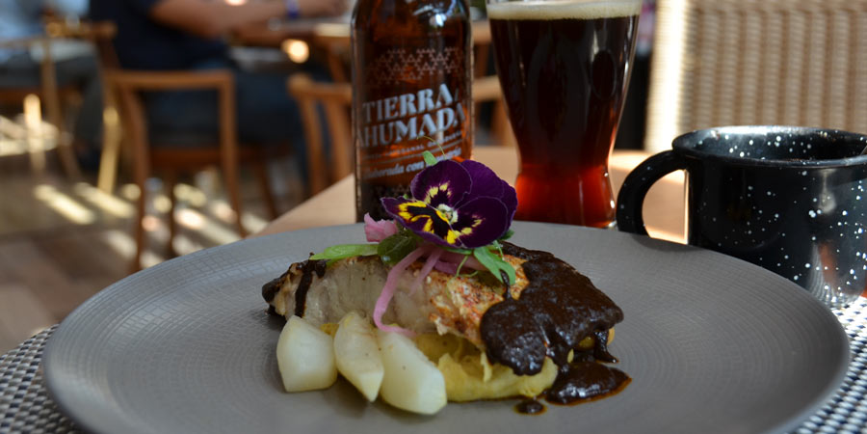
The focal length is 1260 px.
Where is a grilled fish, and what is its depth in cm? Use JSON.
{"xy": [461, 304], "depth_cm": 44.6}
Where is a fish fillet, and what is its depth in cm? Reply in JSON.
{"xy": [405, 306], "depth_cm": 46.4}
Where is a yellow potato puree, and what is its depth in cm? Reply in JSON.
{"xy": [476, 369], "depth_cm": 43.0}
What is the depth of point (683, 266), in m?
0.50
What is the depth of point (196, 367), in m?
0.44
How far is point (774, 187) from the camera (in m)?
0.49
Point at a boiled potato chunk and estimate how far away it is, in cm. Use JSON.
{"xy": [358, 355], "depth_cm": 43.5}
